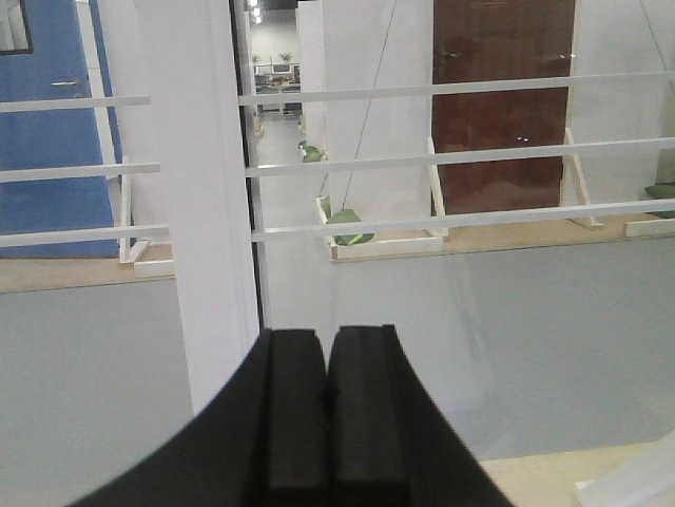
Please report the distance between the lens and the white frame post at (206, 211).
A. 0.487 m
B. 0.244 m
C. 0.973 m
A
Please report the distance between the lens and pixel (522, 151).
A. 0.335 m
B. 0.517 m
B
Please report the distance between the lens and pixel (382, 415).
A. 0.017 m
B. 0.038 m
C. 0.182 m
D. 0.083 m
D
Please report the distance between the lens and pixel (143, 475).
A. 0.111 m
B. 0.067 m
B
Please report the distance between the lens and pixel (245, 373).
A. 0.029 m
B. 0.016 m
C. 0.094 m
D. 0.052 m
C
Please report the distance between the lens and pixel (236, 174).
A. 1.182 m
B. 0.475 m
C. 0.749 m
B
